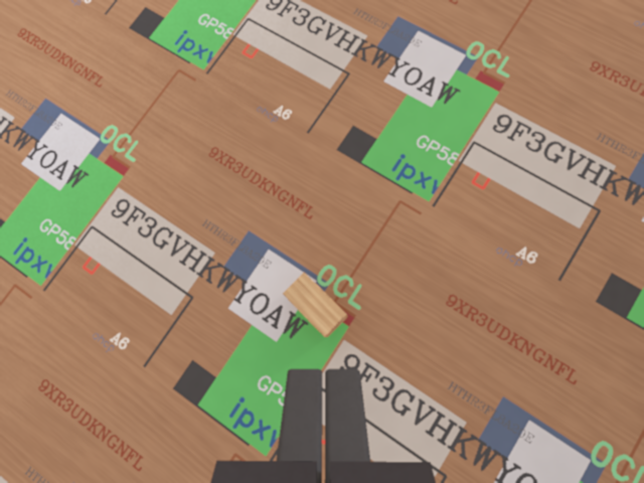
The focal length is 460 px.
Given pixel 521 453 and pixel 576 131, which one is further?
pixel 576 131

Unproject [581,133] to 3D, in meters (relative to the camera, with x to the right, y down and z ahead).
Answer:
(0.217, -0.090, 0.382)

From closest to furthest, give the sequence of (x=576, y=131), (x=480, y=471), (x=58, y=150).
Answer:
(x=480, y=471) → (x=576, y=131) → (x=58, y=150)

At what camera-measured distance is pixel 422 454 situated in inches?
13.43

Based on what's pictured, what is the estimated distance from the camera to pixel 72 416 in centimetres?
36.8

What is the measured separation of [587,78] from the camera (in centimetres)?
39.2

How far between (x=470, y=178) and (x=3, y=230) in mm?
411

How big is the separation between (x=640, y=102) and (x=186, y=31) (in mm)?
408

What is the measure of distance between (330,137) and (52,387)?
12.27 inches

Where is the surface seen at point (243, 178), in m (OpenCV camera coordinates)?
(-0.069, -0.055, 0.399)

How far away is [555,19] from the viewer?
0.406 metres

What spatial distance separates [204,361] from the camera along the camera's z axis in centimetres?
36.9

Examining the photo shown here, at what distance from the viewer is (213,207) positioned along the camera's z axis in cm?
39.5

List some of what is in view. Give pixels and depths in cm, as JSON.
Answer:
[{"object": "block", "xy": [315, 305], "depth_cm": 33.6}]

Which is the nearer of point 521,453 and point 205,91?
point 521,453

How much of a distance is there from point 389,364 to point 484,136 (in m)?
0.207

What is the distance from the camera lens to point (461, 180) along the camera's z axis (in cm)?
38.2

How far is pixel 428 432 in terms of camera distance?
13.54 inches
